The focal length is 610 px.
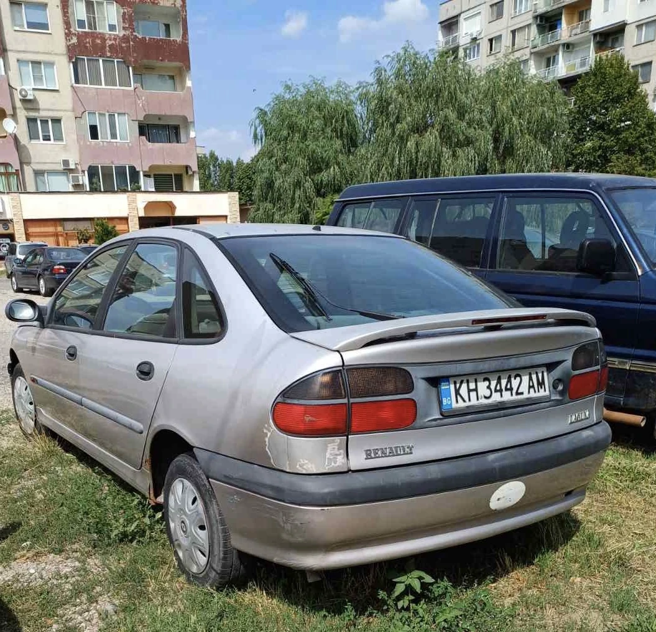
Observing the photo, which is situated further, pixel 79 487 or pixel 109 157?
pixel 109 157

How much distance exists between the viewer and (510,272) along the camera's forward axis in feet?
16.6

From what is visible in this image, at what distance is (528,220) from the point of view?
503 cm

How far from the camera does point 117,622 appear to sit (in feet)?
8.33

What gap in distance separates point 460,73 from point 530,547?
23.1 m

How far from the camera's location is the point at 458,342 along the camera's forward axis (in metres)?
2.28

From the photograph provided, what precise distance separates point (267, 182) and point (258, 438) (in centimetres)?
2838

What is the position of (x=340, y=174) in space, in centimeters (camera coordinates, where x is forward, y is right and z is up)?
(2878, 58, 664)

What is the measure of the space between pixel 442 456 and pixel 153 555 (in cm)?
162

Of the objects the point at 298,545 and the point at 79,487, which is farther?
the point at 79,487

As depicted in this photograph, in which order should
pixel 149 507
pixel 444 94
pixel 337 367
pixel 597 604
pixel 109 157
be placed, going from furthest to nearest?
pixel 109 157 → pixel 444 94 → pixel 149 507 → pixel 597 604 → pixel 337 367

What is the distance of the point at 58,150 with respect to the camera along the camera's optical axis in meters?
39.3

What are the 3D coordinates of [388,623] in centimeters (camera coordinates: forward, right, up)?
(244, 24, -122)

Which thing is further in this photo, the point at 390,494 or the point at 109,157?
the point at 109,157

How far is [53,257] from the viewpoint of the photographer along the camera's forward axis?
59.3ft

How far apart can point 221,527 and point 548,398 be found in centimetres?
146

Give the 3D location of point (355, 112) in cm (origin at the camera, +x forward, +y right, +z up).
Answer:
(2777, 126, 919)

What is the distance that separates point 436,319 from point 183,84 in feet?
145

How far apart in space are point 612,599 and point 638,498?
1191mm

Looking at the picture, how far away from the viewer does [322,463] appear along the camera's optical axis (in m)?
2.15

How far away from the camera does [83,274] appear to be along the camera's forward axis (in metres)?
4.06

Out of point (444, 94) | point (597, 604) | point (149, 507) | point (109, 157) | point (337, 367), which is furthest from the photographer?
point (109, 157)

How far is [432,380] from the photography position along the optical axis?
2.27m
